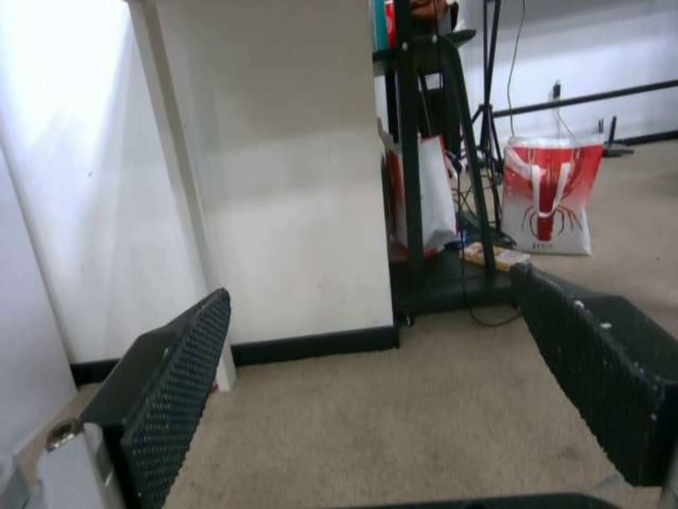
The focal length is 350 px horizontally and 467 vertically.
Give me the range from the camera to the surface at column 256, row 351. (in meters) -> 0.955 m.
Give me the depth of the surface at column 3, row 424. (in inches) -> 30.9 in.
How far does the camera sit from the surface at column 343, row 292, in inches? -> 35.5 in.
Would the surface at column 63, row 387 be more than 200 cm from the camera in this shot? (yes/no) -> No.
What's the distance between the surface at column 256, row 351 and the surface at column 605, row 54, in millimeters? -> 3109 mm.
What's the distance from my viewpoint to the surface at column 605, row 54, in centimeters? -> 259.8 cm.
